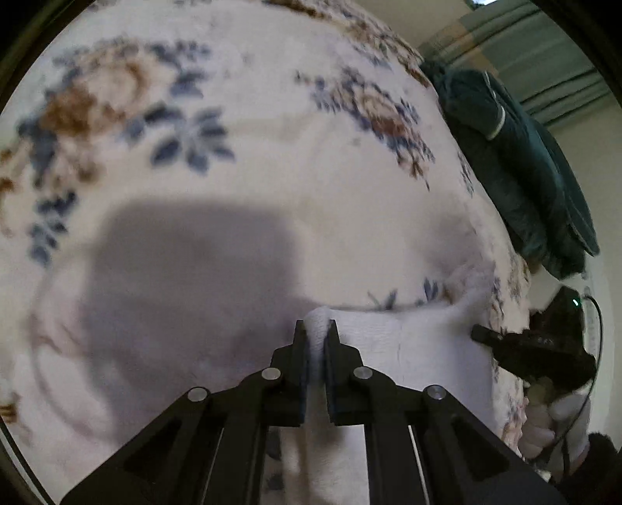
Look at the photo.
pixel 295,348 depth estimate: 0.093 m
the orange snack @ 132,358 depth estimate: Not in frame
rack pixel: Rack not found
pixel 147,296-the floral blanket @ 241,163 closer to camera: Pixel 147,296
